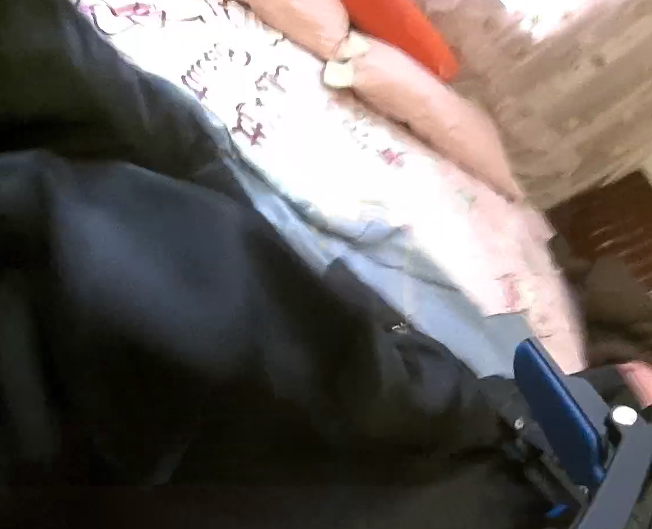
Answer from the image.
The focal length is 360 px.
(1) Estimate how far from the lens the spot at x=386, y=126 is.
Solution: Looks like 72.1 cm.
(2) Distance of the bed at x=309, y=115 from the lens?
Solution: Maybe 54.8 cm.
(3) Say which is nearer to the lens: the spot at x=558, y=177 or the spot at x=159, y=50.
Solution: Should be the spot at x=159, y=50.
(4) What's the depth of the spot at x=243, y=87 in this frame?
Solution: Close to 46.7 cm.
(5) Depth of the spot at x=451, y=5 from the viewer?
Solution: 84.2 cm from the camera.
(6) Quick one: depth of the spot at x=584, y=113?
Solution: It's about 103.4 cm away.
